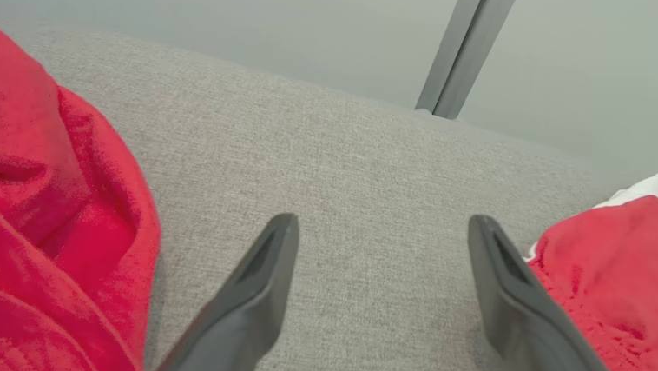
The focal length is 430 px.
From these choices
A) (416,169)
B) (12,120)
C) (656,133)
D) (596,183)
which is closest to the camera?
(12,120)

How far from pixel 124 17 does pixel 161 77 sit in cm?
38.6

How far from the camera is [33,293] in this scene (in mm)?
118

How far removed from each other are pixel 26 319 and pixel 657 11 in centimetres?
78.9

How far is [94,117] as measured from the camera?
19.5cm

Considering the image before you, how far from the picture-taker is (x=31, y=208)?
0.14 meters

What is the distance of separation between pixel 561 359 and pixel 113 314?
123 mm

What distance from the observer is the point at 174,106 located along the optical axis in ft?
0.91

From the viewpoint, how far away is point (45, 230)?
5.72 inches

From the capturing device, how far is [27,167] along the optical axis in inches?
5.43

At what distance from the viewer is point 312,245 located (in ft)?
0.68

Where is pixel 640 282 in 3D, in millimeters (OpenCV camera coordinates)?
(163, 51, 203)

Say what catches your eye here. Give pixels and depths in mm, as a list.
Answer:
- grey post [483, 2]: 595 mm

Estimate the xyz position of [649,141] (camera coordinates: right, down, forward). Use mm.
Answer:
(580, -82, 710)

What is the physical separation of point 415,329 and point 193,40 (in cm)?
57.3

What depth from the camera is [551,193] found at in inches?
12.00

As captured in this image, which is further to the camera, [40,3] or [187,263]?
[40,3]

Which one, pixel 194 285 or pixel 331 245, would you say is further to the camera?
pixel 331 245
